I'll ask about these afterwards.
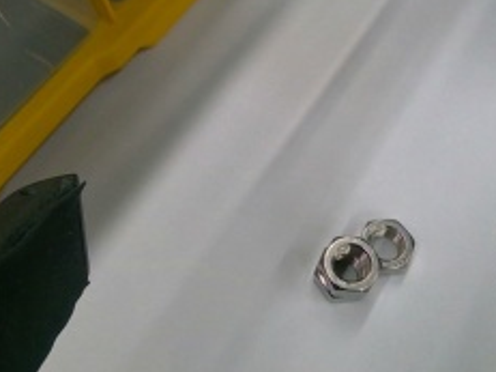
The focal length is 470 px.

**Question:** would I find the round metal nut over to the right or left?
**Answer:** Right.

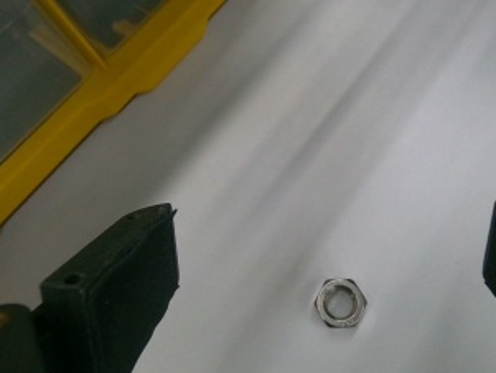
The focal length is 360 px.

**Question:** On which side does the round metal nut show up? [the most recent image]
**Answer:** Right.

